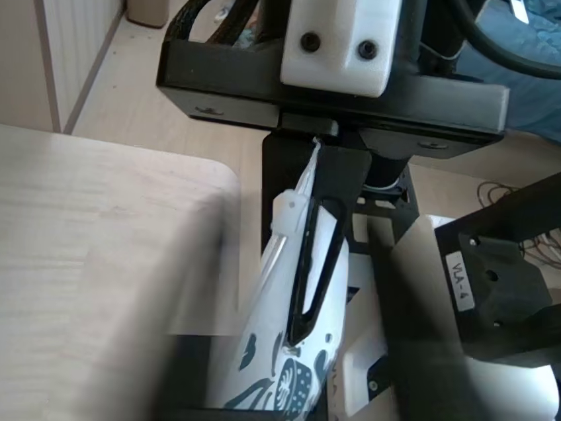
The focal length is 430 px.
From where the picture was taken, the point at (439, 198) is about 66.4 in away.
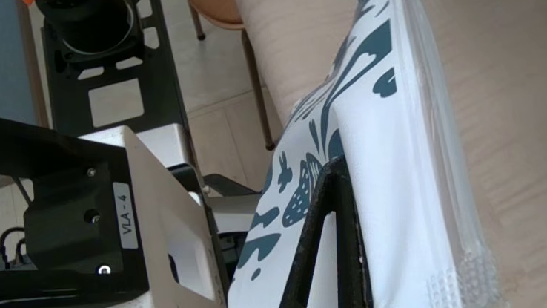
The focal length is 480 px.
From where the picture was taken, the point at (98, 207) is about 10.8 in away.
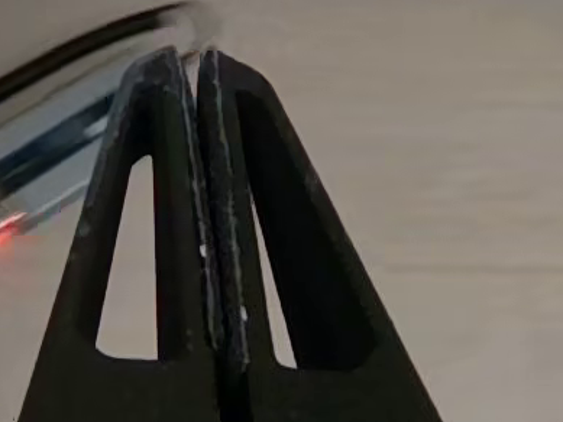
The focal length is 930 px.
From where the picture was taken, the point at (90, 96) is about 41.4 in away.
